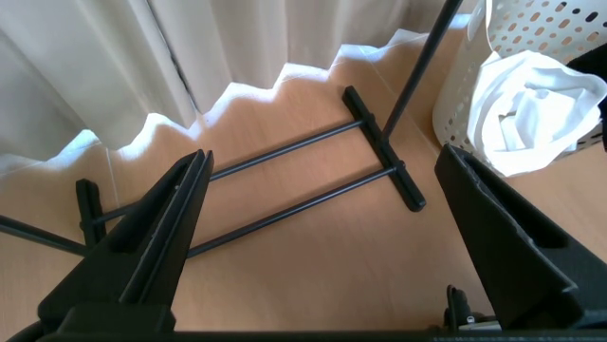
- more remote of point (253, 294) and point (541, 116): Point (253, 294)
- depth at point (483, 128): 56.9cm
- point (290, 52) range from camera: 90.4cm
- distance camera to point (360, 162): 84.9cm
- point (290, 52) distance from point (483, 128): 56.0cm
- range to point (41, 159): 77.4cm
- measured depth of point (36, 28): 51.7cm
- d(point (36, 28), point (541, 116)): 86.0cm
